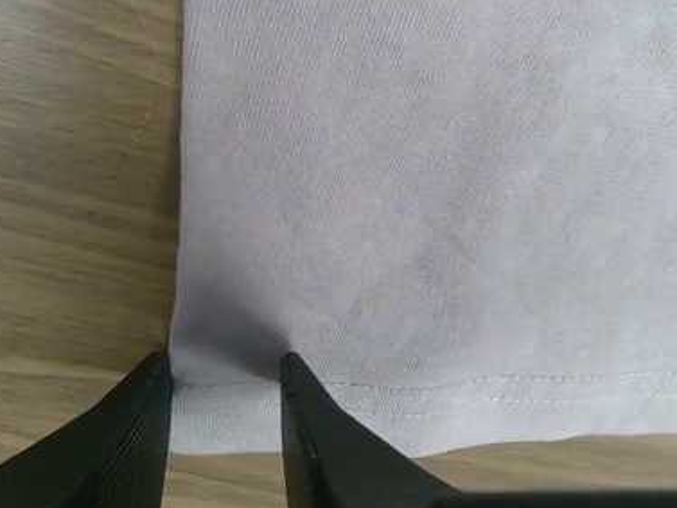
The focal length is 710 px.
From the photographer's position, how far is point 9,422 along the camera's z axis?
149 mm

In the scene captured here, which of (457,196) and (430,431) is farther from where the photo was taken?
(430,431)

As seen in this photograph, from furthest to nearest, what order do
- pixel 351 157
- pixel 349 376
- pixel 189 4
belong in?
1. pixel 349 376
2. pixel 351 157
3. pixel 189 4

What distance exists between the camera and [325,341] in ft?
0.488

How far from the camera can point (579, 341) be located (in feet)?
0.534

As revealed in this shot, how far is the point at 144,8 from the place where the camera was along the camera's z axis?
4.03 inches

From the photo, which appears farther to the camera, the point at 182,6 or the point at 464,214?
the point at 464,214

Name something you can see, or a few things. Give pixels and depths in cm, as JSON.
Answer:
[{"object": "tan cloth", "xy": [480, 110], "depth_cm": 12.3}]

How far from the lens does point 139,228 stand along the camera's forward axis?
0.125 m

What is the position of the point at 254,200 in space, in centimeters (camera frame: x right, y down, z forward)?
(-1.5, -1.0, 12.5)

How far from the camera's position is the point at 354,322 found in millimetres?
147

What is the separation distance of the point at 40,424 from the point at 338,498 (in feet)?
0.339

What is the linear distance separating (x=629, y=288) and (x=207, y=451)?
0.100 m

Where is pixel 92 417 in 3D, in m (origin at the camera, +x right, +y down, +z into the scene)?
(-0.037, 0.025, 0.102)

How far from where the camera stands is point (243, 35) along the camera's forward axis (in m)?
0.107

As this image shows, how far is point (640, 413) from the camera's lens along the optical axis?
183mm

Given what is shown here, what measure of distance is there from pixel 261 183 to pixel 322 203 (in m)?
0.012

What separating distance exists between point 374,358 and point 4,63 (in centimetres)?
9.4
